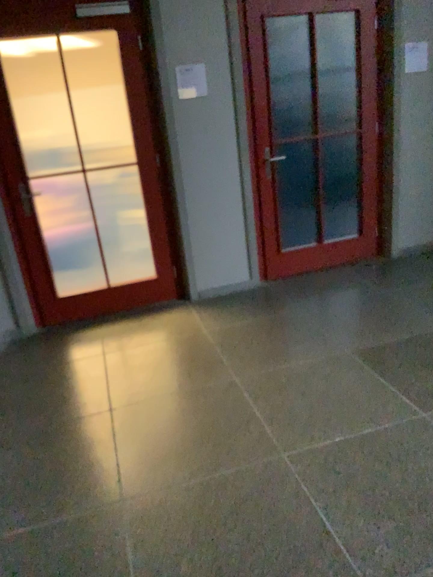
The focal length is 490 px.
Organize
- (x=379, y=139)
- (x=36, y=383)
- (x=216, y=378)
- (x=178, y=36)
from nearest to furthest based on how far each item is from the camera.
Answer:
(x=216, y=378), (x=36, y=383), (x=178, y=36), (x=379, y=139)

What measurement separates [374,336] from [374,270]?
4.00 feet

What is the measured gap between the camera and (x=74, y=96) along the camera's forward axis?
3320mm

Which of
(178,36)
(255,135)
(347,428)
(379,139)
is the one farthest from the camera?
(379,139)

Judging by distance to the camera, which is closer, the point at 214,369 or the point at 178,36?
the point at 214,369

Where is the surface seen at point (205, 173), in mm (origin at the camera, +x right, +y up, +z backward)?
(-77, 813, -3639)

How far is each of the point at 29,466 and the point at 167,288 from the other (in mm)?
1918

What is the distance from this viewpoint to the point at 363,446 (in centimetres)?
206

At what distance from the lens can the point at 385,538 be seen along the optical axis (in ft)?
5.34

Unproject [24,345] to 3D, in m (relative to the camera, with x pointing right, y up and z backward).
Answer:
(-1.35, -0.45, -3.45)

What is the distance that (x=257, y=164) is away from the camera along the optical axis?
12.4 ft

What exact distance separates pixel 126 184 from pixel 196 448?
211 centimetres

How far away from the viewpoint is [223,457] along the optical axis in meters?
2.09

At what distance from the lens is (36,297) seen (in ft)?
11.8

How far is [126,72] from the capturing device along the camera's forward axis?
3348 millimetres

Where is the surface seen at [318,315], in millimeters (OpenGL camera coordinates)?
(707, -230, -3357)

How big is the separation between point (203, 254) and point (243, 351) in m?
1.08

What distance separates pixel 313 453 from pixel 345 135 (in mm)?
2775

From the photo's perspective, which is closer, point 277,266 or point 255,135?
point 255,135

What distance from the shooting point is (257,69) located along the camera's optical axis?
3.58 meters

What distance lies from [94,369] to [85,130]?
1.66 meters

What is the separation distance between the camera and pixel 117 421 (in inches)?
95.9

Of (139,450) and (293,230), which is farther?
(293,230)
